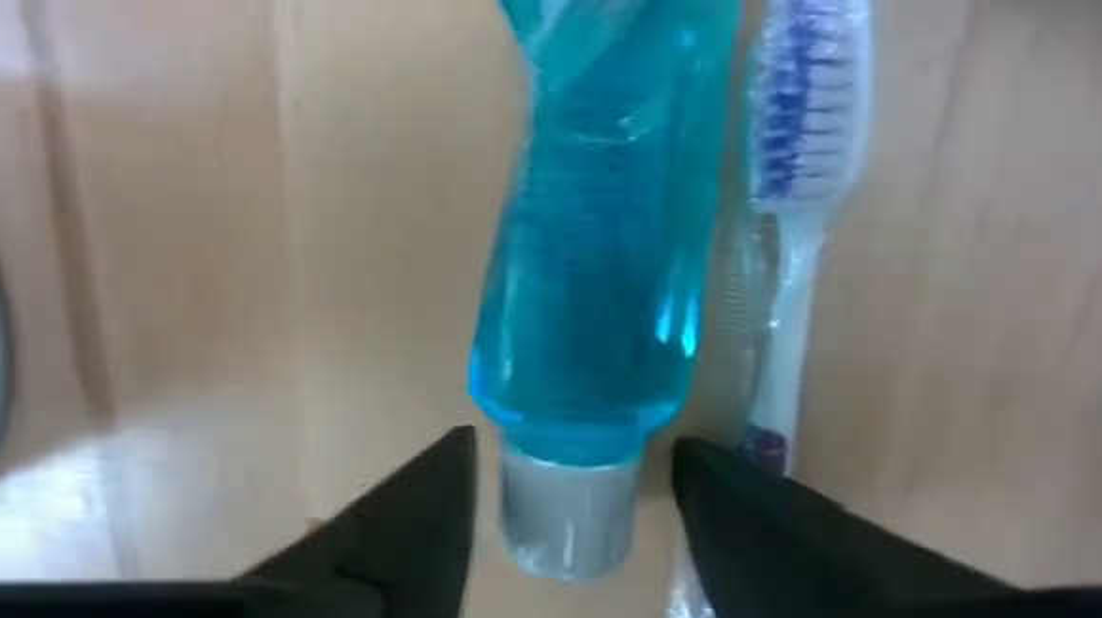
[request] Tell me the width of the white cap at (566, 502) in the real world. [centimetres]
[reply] 1.9 cm
